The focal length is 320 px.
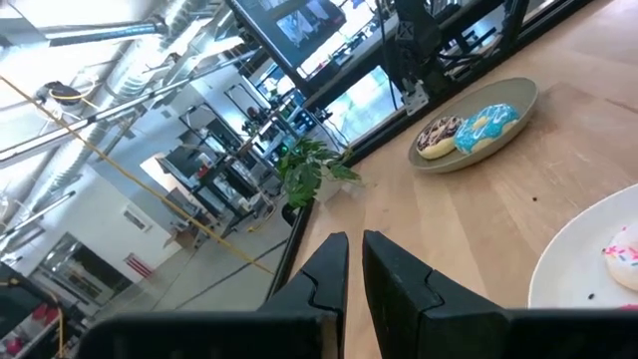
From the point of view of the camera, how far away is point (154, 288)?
416.3 centimetres

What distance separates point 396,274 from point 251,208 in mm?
3844

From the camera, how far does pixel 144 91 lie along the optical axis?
3780 millimetres

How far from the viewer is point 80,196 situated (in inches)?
154.76

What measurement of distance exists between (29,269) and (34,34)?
9.391 feet

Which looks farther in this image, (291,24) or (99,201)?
(99,201)

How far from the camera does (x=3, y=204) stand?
3.440m

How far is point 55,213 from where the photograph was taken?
382.8 centimetres

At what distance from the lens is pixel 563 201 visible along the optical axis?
27.4 centimetres

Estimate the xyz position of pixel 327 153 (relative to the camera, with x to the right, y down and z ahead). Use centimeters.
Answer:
(1.2, -6.0, 66.1)

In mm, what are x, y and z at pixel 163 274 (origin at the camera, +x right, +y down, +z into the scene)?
(-2087, 1219, 4252)

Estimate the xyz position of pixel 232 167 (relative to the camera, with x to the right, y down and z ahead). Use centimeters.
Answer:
(-104.6, -18.5, 380.7)

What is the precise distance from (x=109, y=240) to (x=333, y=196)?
14.417ft

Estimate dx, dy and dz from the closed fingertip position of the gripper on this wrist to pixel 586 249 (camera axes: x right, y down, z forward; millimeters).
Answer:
(180, 29, 119)

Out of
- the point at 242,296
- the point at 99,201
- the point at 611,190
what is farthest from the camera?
the point at 99,201

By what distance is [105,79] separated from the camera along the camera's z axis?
11.790 feet

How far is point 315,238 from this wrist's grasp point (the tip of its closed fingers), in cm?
46.8

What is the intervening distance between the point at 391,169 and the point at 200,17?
13.371 ft

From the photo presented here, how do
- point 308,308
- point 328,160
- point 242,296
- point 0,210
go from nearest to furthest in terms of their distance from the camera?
point 308,308, point 328,160, point 242,296, point 0,210

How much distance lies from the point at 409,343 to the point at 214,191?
395.1 cm

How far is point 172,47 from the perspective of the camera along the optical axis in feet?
12.412

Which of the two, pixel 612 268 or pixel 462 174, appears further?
pixel 462 174

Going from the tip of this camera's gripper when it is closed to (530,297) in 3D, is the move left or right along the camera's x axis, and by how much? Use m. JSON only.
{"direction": "right", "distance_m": 0.132}

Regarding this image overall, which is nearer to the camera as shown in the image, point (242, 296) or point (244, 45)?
point (242, 296)

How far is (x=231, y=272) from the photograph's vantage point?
2.968 m

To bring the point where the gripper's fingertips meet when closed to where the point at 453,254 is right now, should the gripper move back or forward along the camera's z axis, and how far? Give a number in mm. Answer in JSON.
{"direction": "forward", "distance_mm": 208}

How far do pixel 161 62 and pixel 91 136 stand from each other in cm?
117.6
